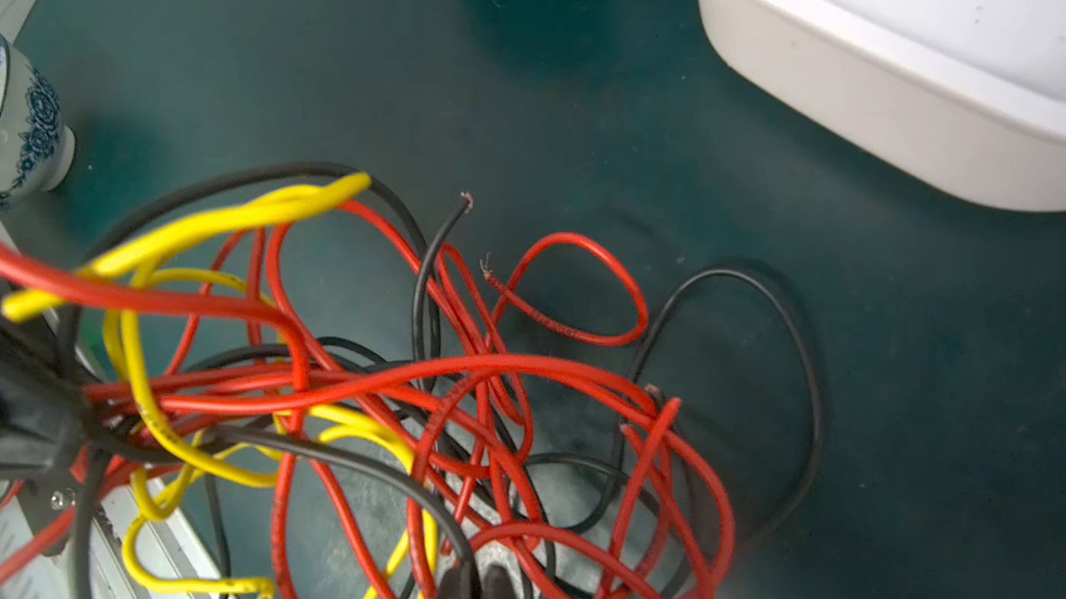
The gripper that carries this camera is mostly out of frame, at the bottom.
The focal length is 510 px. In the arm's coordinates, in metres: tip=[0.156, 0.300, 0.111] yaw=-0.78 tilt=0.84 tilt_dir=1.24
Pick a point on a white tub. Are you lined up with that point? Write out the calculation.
White tub: pixel (954, 5)
Spot straight below the gripper: (589, 527)
Offset right in the image ≈ 0.127 m
Offset up in the image ≈ 0.152 m
Image right, in the arm's axes = (cos(yaw), sin(yaw)) = (cos(-0.78), sin(-0.78)) = (0.711, -0.703)
Image up, in the arm's axes = (-sin(yaw), cos(yaw)) = (0.703, 0.711)
Move = offset right × image right + offset up × image up = 0.127 × (0.711, -0.703) + 0.152 × (0.703, 0.711) = (0.197, 0.019) m
Goal = tip + move = (0.156, 0.300) + (0.197, 0.019) = (0.353, 0.319) m
Length of the move = √(0.197² + 0.019²) = 0.198 m
Lined up (within 0.02 m)? 0.198 ≥ 0.02, so no
